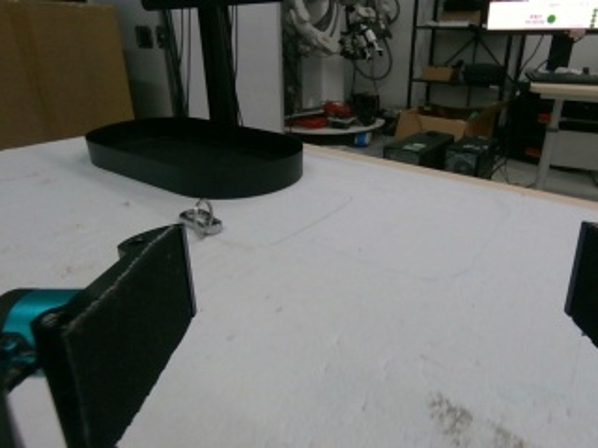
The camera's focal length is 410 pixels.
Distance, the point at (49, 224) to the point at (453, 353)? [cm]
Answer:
32.8 centimetres
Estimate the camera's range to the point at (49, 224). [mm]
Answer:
352 millimetres
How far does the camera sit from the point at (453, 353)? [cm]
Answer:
19.7 centimetres
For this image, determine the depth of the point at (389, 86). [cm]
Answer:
348.2 centimetres
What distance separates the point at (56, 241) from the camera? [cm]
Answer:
32.4 centimetres
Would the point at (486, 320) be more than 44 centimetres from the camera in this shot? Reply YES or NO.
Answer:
NO
